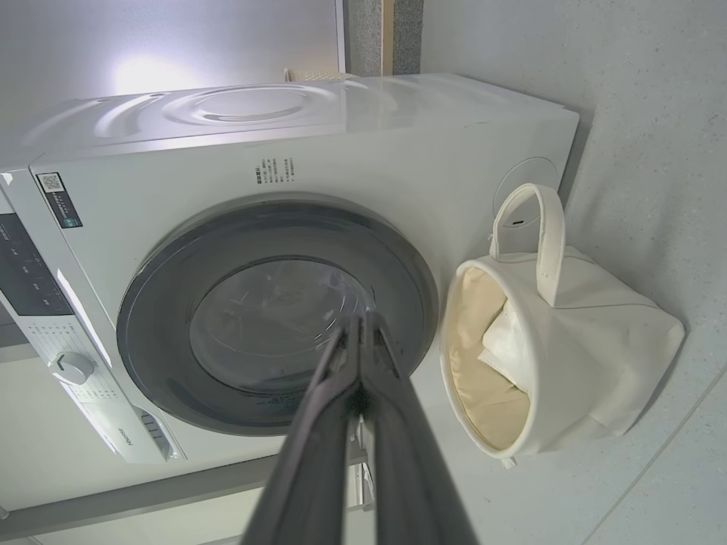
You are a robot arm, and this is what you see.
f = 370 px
For this image, determine the depth of point 212,61.
108.9 cm
Compare the depth of point 161,160 and point 326,34; which is closer to the camera?
point 161,160
the depth at point 132,74?
103.4 cm
Next: point 167,160 or point 393,209, which is closer to the camera?
point 167,160
I want to know how far point 84,173 is from the camera.
35.1 cm
